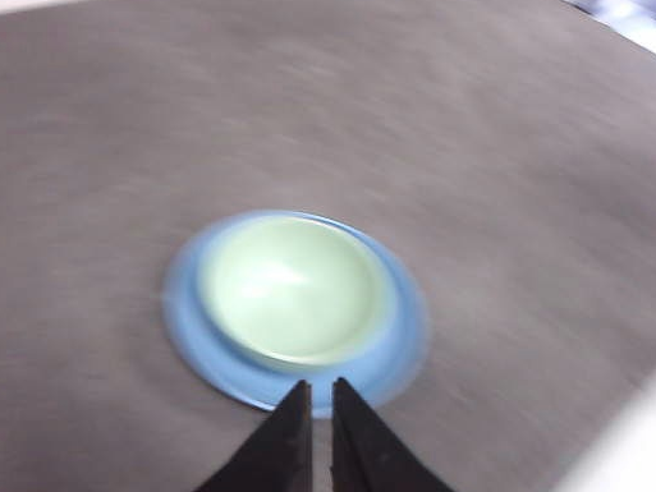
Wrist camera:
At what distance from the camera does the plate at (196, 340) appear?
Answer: Depth: 0.446 m.
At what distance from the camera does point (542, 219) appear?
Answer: Depth: 0.624 m.
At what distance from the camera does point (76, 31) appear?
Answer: Depth: 0.734 m.
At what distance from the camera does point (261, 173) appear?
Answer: Depth: 0.605 m.
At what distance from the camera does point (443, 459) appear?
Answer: Depth: 0.419 m.
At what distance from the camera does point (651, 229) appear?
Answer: Depth: 0.641 m.
